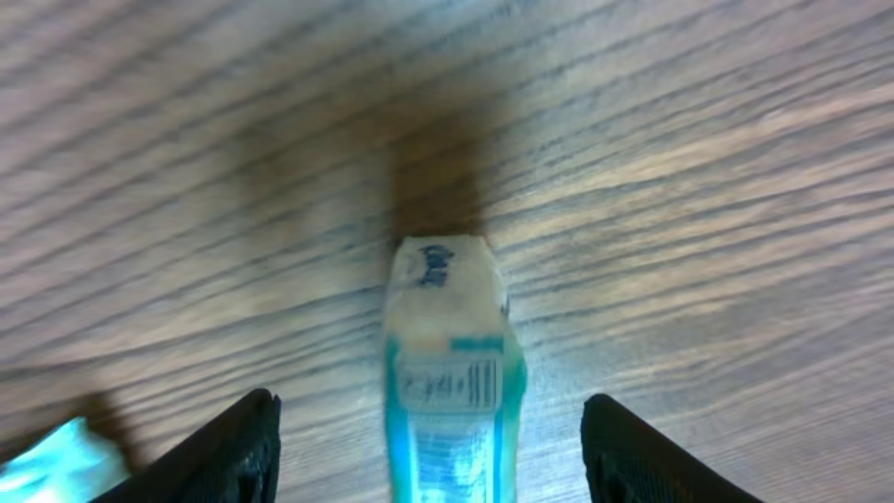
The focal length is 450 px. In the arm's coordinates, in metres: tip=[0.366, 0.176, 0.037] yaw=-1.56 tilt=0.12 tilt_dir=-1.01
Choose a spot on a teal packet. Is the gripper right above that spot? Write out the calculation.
Teal packet: at (454, 362)
Where the gripper would land: (441, 415)
Offset right in the picture ≈ 0.002 m
Offset up in the picture ≈ 0.019 m
Picture right, in the arm's axes = (cos(yaw), sin(yaw)) = (cos(-1.56), sin(-1.56)) = (0.011, -1.000)
Picture up, in the arm's axes = (-sin(yaw), cos(yaw)) = (1.000, 0.011)
Move = offset right × picture right + offset up × picture up = 0.002 × (0.011, -1.000) + 0.019 × (1.000, 0.011) = (0.019, -0.002) m
Goal = tip + move = (0.366, 0.176) + (0.019, -0.002) = (0.385, 0.174) m
Distance to move = √(0.019² + (-0.002)²) = 0.019 m
Lined up (within 0.02 m)? 0.019 < 0.02, so yes
